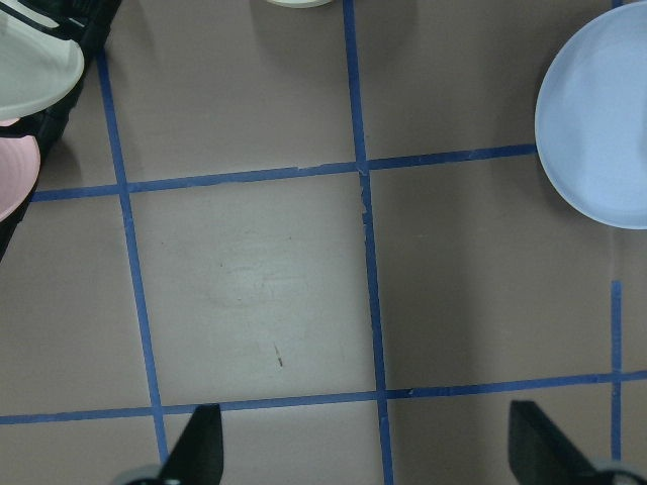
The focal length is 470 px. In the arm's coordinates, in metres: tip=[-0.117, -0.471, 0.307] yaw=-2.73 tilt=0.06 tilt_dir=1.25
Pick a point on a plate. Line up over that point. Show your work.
Plate: at (591, 101)
Spot straight below the gripper: (351, 254)
Error right in the image ~ 0.227 m
Error up in the image ~ 0.147 m
Image right, in the arm's axes = (cos(yaw), sin(yaw)) = (cos(-2.73), sin(-2.73)) = (-0.916, -0.400)
Image up, in the arm's axes = (-sin(yaw), cos(yaw)) = (0.400, -0.916)
Move = error right * image right + error up * image up = 0.227 * (-0.916, -0.400) + 0.147 * (0.400, -0.916) = (-0.149, -0.225) m
Target = tip + move = (-0.117, -0.471) + (-0.149, -0.225) = (-0.266, -0.696) m
Length of the move = sqrt((-0.149)**2 + (-0.225)**2) = 0.270 m
Lined up before moving (within 0.02 m)? 0.270 >= 0.02, so no
